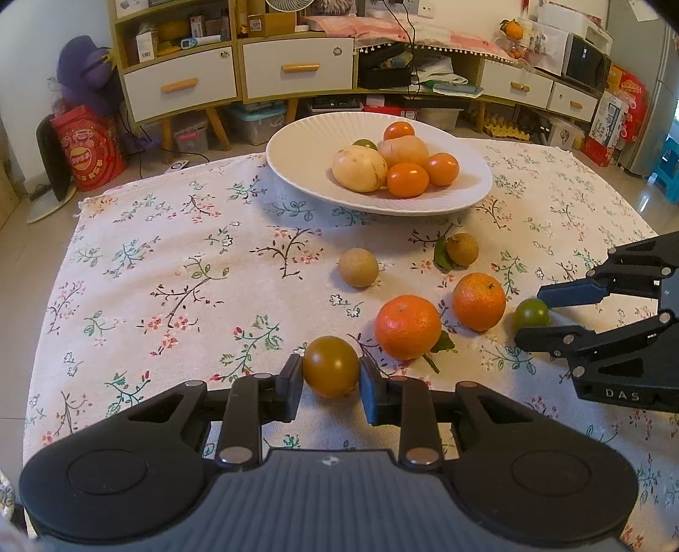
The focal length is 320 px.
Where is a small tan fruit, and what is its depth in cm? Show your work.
Pixel: (357, 267)
Opposite edges: (343, 253), (372, 282)
Span in pixels = sqrt((372 - 343)**2 + (282 - 253)**2) = 41 px
Physical span ~ 2.7 cm
Distance = focal length * physical span / span in pixels = 320 * 2.7 / 41 = 21.1 cm
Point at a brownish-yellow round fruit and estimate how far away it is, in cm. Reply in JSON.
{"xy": [461, 246], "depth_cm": 22.5}
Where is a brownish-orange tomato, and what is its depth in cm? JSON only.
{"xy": [399, 129], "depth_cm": 29.9}
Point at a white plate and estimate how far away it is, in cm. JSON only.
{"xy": [300, 152], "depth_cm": 28.8}
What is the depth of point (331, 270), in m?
0.228
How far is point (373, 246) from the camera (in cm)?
24.3
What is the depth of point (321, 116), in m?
0.321
